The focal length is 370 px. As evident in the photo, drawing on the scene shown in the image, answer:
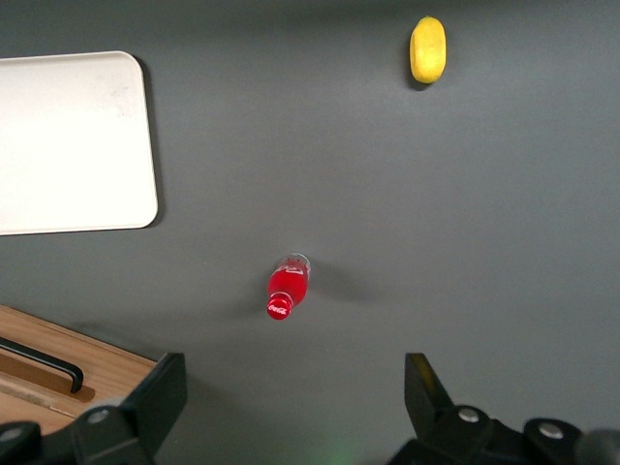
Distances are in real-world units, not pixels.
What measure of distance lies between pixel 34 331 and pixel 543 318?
850mm

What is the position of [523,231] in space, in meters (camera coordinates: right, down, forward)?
(0.340, -0.003, 0.602)

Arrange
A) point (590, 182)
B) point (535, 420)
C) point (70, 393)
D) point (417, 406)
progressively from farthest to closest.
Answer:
point (590, 182), point (70, 393), point (417, 406), point (535, 420)

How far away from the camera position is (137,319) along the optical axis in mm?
637

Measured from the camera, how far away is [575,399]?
0.641 m

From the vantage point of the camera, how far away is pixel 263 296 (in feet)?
2.056

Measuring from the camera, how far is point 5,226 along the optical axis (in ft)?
2.025

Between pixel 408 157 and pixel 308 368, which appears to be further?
pixel 308 368

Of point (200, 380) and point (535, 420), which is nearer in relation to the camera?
point (535, 420)

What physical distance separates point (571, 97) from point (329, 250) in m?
0.444

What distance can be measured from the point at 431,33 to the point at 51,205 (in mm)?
651

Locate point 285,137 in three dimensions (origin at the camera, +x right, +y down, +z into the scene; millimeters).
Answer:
(-46, -152, 589)

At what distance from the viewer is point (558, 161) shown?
1.920 ft

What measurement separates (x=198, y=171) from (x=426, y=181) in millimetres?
366

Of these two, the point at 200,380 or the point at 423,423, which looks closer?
the point at 423,423

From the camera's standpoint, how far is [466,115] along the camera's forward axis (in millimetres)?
578

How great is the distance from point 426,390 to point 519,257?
0.584 meters

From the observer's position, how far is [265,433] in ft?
2.172

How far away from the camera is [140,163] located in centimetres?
59.9

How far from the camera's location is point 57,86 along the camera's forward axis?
585 mm

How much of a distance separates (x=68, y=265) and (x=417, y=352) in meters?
0.609

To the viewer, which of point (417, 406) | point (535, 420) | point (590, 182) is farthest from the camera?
point (590, 182)

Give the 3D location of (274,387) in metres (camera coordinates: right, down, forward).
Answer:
(-0.069, 0.269, 0.649)
